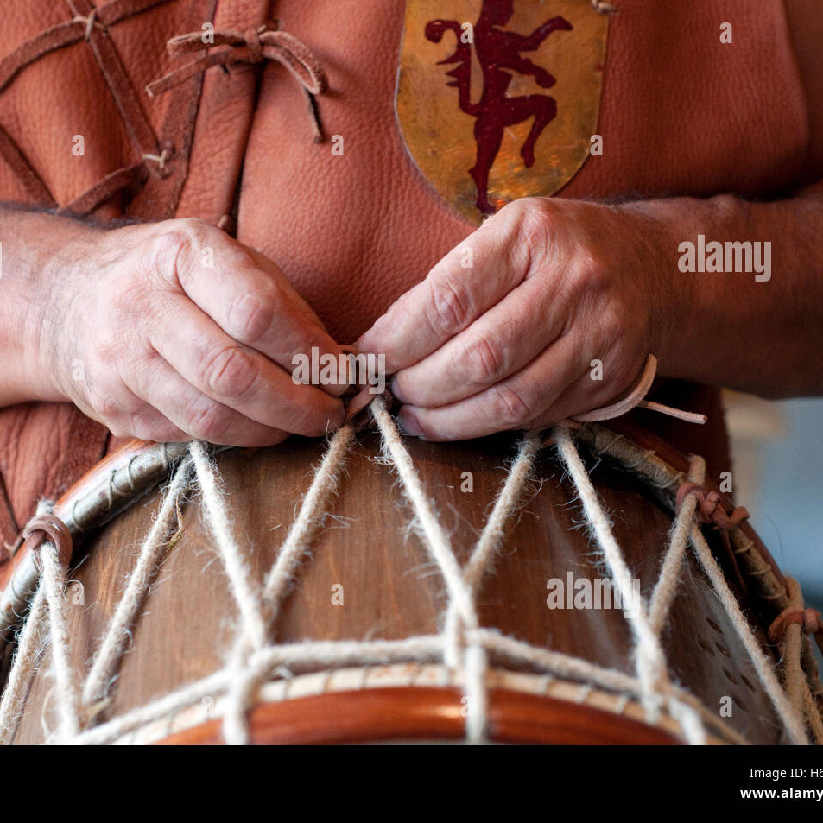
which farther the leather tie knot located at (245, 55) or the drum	the leather tie knot
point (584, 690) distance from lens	17.7 inches
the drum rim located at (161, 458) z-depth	22.2 inches
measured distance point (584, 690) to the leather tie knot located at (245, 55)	13.0 inches
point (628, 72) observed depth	23.9 inches
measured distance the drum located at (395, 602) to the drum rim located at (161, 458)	5.4 inches
